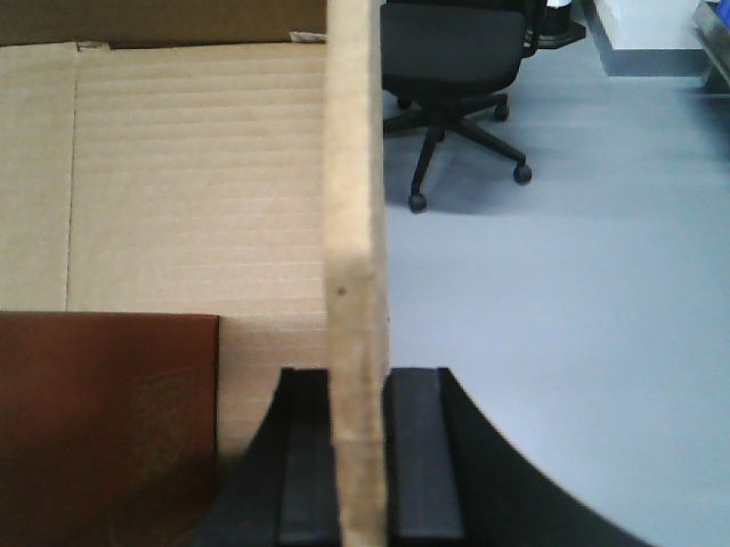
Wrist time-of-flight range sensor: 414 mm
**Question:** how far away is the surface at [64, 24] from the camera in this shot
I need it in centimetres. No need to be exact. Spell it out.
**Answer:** twenty-eight centimetres

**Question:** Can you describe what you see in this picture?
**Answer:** A pale wooden-looking strip runs down the middle in front of dark gripper parts, with tan cardboard and a reddish-brown block-like shape on the left and a black wheeled chair on a pale grey-blue floor on the right.

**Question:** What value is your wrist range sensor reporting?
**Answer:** 414 mm

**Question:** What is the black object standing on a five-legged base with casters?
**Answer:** An office swivel chair.

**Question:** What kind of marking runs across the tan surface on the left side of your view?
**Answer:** Faint parallel horizontal lines run across it.

